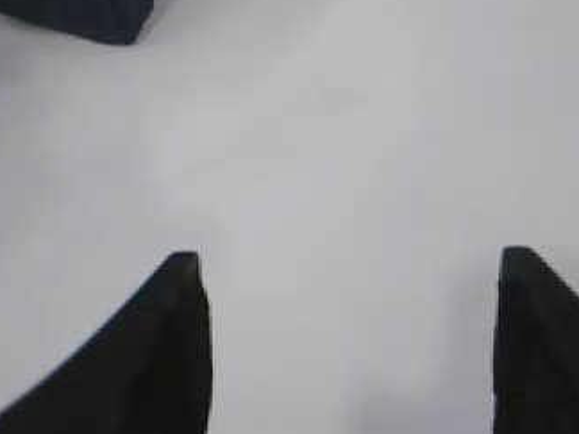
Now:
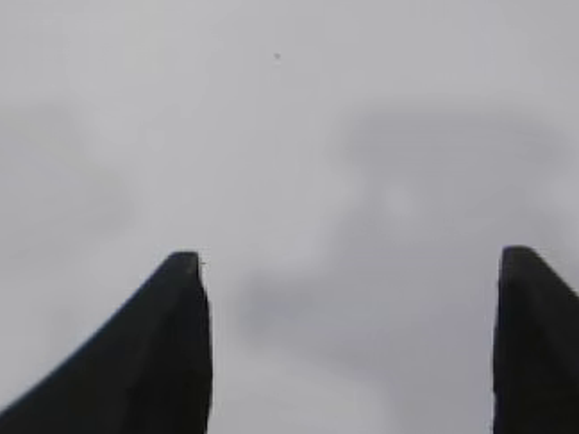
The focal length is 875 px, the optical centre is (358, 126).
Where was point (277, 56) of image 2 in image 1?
[417, 194]
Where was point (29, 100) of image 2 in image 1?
[202, 209]
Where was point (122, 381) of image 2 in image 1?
on the gripper
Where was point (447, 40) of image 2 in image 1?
[576, 197]
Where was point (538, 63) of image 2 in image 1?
out of view
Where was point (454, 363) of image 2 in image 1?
out of view
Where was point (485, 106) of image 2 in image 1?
out of view
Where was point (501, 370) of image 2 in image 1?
on the gripper
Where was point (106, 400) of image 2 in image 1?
on the gripper
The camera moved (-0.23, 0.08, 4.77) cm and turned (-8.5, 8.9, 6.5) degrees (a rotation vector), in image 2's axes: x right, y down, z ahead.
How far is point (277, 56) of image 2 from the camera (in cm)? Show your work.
In image 1: (417, 194)
Lens distortion: small
Corrected for the turn = (417, 194) rotated by (8.5, -8.9, -6.5) degrees = (281, 65)
Disparity in y = 65 - 56 = 9 px, too small to triangulate
Depth by eye ≈ 43.6 cm
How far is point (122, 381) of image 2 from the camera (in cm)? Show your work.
In image 1: it moves with the camera, so can't triangulate
Depth by eye ≈ 8.5 cm
